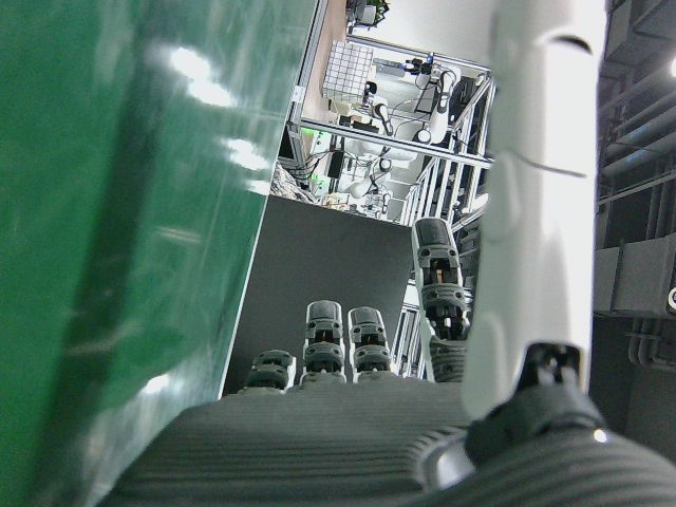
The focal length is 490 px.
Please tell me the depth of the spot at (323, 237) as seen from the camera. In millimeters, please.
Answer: 570 mm
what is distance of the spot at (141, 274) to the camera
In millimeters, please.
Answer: 107 mm
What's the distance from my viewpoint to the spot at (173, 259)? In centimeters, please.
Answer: 12.9 cm
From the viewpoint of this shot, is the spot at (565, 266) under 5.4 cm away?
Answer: Nope
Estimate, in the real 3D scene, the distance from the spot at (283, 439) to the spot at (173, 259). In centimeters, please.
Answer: 6.7 cm
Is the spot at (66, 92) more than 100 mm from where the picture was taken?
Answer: Nope
